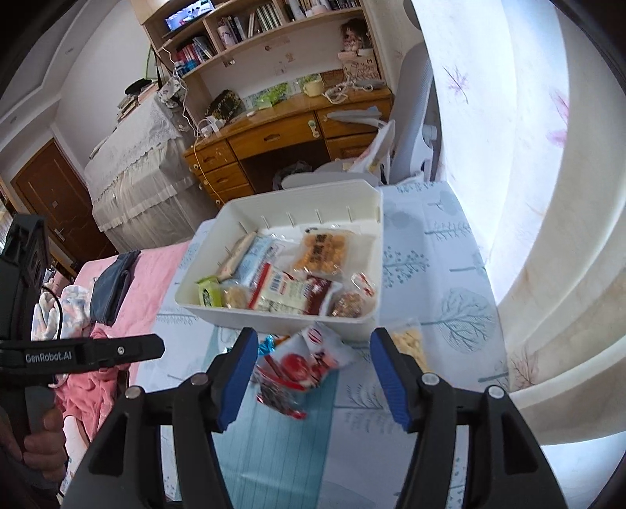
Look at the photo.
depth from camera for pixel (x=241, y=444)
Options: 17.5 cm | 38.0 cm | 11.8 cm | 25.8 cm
25.8 cm
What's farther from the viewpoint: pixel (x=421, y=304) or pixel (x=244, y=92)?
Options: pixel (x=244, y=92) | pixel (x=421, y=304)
pixel (x=244, y=92)
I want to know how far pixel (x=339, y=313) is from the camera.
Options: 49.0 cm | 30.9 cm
30.9 cm
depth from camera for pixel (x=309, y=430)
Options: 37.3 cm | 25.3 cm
25.3 cm
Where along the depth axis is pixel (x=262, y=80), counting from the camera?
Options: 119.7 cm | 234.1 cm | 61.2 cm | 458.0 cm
119.7 cm
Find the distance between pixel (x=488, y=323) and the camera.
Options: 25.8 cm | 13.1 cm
25.8 cm
